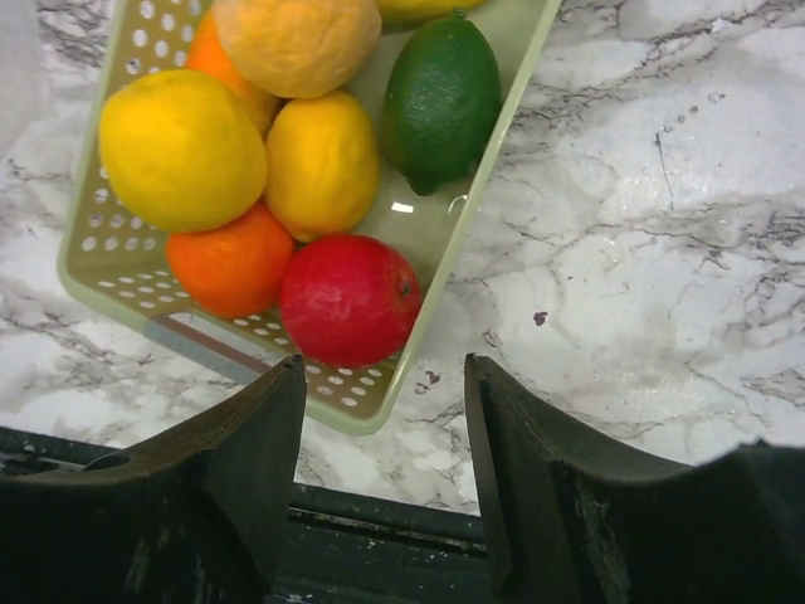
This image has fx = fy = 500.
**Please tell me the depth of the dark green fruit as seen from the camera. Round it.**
24 cm

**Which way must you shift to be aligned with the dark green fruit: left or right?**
right

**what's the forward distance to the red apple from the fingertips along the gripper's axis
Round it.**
8 cm

